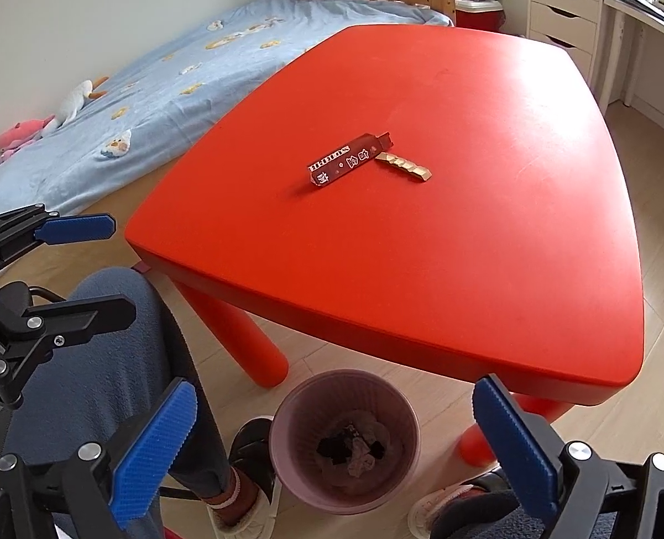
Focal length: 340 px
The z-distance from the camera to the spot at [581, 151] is 28.4cm.
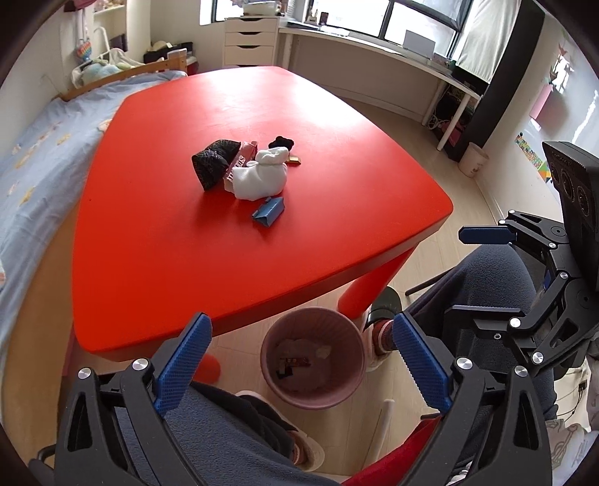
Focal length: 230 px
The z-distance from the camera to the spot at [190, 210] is 21.9cm.
